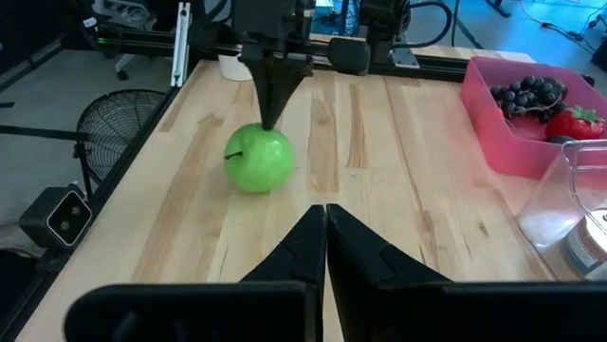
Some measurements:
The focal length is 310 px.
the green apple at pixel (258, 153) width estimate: 0.078 m
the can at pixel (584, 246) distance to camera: 0.317 m
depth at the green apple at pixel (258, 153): 0.336 m
